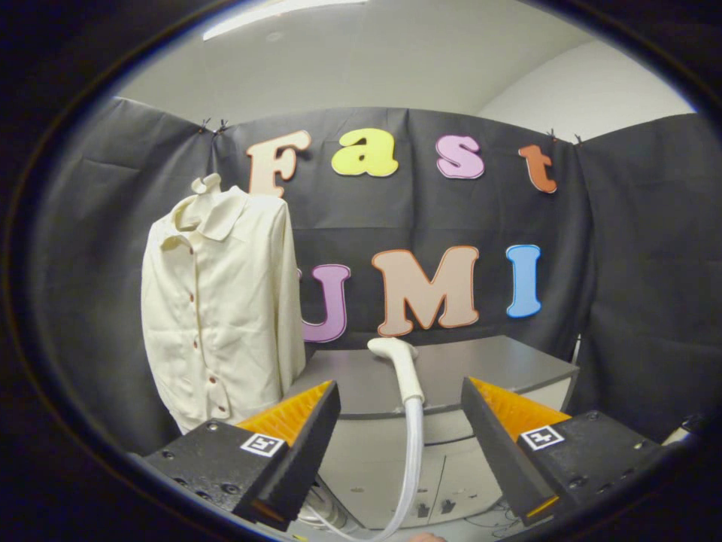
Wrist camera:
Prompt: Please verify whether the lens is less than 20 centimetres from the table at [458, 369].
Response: no

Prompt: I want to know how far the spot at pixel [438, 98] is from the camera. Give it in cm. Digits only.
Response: 148.9

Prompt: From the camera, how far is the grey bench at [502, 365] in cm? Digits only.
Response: 38.5

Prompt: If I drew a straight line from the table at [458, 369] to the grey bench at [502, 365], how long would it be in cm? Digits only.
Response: 9.3

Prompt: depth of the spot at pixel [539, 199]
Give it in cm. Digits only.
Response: 71.4

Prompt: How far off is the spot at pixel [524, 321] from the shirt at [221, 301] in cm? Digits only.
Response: 90.4

